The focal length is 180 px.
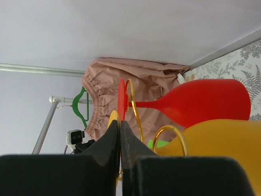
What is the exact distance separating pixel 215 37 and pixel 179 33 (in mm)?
103

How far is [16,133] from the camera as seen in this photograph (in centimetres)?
83.9

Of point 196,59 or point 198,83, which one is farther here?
point 196,59

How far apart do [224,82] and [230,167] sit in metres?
0.251

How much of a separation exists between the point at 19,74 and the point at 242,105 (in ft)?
3.111

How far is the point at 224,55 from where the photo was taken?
0.544 metres

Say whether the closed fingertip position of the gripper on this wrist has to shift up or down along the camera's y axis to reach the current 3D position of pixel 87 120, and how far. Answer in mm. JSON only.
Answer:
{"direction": "down", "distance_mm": 82}

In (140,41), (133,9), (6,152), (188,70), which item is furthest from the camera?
(6,152)

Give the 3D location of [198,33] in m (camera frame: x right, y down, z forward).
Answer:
(0.181, -0.172, 0.482)

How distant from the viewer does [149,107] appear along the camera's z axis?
256 mm

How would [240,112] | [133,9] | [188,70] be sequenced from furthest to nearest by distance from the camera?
[188,70] → [133,9] → [240,112]

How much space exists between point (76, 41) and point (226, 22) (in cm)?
41.4

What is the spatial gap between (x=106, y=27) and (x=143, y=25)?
9.6 centimetres

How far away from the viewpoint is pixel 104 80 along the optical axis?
69.8 centimetres

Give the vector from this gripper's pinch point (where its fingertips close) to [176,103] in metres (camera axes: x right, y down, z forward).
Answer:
(0.071, -0.012, 0.099)

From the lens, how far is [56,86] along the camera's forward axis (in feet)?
2.928

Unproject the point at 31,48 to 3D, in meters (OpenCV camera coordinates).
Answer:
(-0.357, -0.178, 0.613)

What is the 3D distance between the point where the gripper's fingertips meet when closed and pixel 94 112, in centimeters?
62.9

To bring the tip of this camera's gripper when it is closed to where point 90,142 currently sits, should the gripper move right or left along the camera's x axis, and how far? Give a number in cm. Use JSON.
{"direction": "left", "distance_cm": 12.0}

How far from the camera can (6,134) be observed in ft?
2.717

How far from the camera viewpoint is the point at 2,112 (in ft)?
2.724

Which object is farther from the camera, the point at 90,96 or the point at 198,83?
the point at 90,96

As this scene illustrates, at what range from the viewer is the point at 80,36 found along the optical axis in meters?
0.514

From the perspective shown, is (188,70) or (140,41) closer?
(140,41)

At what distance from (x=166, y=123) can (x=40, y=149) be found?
1.767 feet

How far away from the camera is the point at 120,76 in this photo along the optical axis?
0.711 meters

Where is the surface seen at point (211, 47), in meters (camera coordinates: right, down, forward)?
(0.253, -0.159, 0.567)
